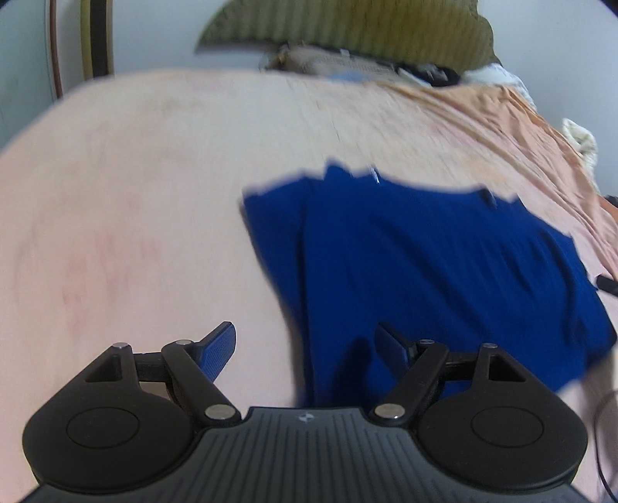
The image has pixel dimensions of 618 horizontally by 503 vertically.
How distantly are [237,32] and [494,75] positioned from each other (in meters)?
1.108

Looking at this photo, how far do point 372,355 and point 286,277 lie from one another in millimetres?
81

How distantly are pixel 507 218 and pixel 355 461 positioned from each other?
401mm

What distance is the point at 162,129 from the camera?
0.334 metres

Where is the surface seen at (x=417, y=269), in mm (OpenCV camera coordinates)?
(89, 10, 218)

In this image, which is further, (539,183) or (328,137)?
(539,183)

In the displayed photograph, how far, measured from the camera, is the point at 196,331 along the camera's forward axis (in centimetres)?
17.5

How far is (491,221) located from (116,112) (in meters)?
0.588

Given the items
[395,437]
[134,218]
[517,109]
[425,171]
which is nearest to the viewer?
[395,437]

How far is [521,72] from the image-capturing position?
58.69 inches

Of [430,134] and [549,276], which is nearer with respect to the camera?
[549,276]

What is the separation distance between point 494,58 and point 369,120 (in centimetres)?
197.1

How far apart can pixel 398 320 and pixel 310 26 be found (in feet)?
4.861

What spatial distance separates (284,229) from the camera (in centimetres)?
23.0

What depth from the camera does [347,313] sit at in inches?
7.38

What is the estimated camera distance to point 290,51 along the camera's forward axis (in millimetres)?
1081

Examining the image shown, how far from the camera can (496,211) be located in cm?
33.4

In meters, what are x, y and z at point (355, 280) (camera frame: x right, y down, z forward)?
(0.036, 0.017, 0.205)

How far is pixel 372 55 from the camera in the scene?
1283 mm

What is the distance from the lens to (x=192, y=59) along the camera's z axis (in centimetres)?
108.8

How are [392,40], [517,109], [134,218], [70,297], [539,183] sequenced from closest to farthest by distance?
[70,297] < [134,218] < [539,183] < [517,109] < [392,40]

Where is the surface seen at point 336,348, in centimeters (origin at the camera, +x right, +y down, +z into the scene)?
(1.9, 5.6, 17.0)

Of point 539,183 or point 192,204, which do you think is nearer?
point 192,204
